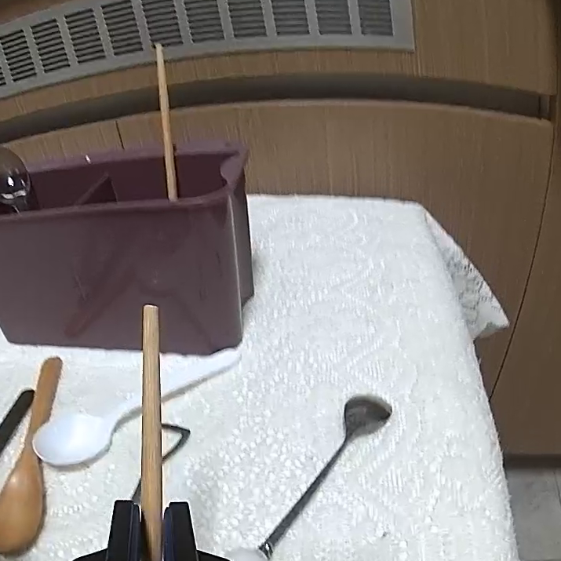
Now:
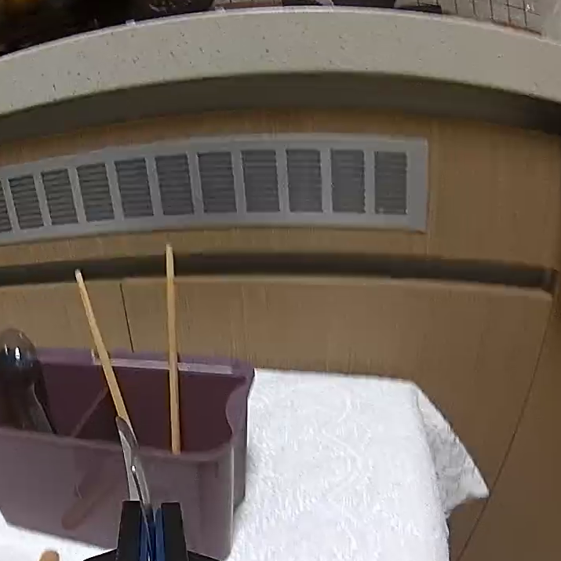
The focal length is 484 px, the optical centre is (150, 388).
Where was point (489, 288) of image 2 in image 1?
[487, 111]
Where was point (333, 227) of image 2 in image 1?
[321, 49]
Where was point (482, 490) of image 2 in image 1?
[503, 321]
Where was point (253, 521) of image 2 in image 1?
[264, 312]
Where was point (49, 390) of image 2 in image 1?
[41, 197]
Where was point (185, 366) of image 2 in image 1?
[180, 150]
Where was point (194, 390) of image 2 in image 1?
[190, 172]
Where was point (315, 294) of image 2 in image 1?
[310, 115]
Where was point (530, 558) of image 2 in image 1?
[554, 420]
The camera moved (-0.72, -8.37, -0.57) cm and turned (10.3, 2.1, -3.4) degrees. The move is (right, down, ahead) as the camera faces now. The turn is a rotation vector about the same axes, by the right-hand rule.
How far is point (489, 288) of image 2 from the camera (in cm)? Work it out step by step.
Same point in image 1: (487, 111)
Lens distortion: too large to triangulate
Depth by eye ≈ 36.5 cm
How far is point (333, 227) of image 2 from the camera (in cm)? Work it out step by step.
Same point in image 1: (321, 49)
Lens distortion: too large to triangulate
Depth by eye ≈ 38.1 cm
